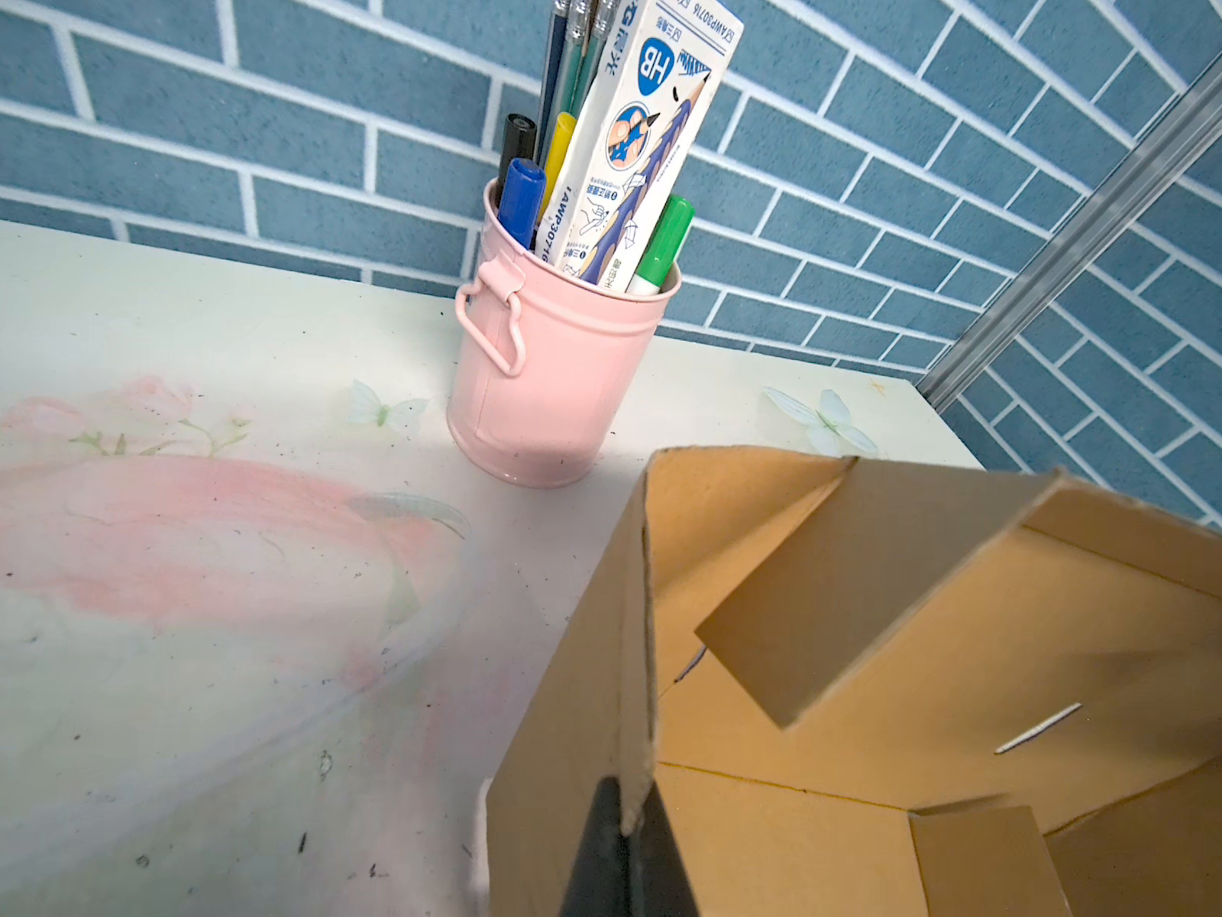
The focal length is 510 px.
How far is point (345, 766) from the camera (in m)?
0.181
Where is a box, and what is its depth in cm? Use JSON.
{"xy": [1179, 762], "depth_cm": 20.0}
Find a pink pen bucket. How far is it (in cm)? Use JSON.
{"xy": [558, 338], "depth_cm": 23.0}
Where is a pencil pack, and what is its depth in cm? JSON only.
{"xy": [670, 40], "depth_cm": 19.2}
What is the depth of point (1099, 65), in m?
0.414
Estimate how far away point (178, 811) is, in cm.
15.8
